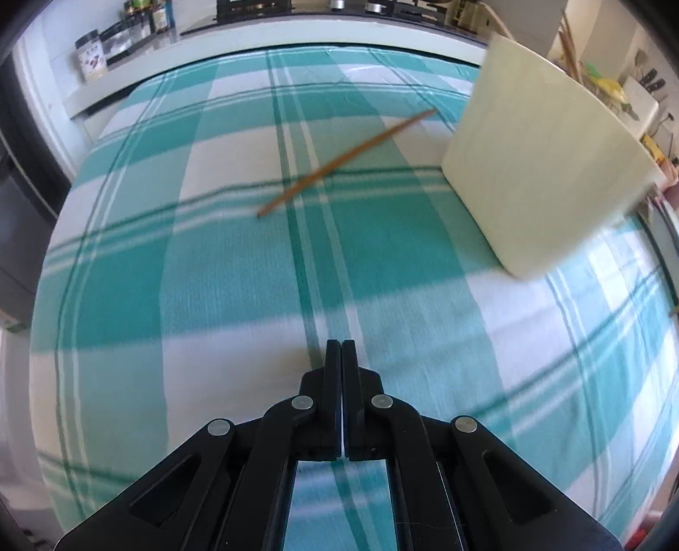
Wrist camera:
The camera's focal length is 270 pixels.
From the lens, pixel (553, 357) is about 126 millimetres away.
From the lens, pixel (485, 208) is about 158 millimetres away.
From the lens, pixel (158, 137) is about 196 millimetres away.
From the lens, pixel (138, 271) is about 129 millimetres away.
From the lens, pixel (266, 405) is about 106 millimetres away.
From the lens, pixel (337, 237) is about 151 millimetres away.
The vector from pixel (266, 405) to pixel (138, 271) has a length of 110 millimetres.
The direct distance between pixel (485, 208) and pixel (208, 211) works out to 182 millimetres.
